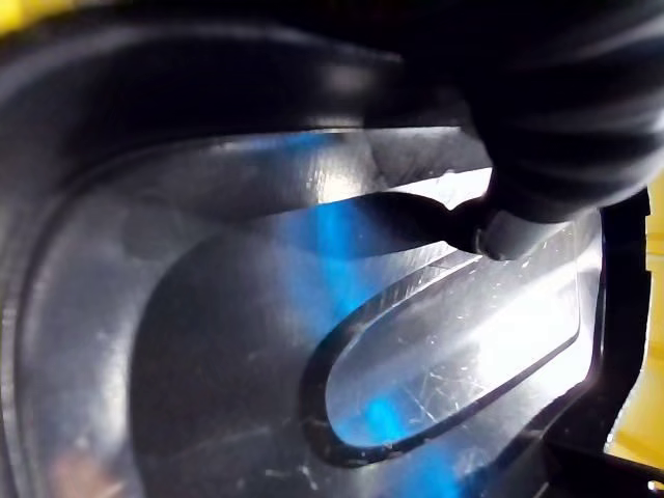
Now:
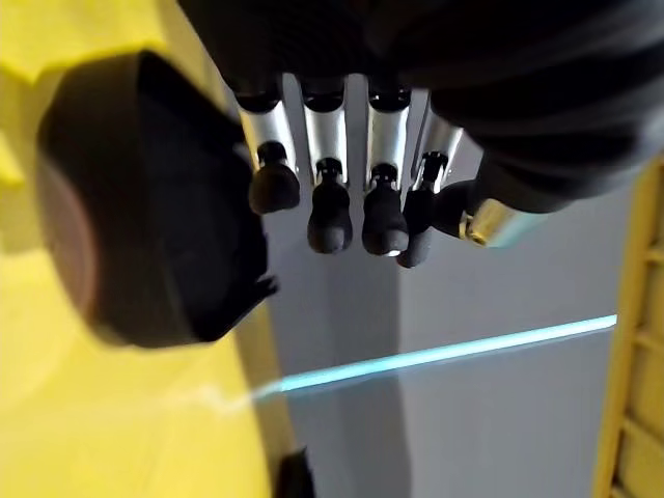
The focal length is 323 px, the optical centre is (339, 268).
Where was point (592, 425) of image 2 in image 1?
hidden
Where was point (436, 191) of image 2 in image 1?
moved
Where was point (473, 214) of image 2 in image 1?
on the gripper
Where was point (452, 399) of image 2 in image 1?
hidden
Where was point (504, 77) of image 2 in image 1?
on the gripper
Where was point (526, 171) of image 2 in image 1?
on the gripper
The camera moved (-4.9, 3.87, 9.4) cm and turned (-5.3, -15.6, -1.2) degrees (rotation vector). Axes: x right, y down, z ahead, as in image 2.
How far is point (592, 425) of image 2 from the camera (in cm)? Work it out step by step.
In image 1: hidden, so can't triangulate
Estimated depth ~ 96.4 cm
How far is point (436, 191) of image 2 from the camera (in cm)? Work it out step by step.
In image 1: it moved, so can't triangulate
Estimated depth ~ 15.3 cm
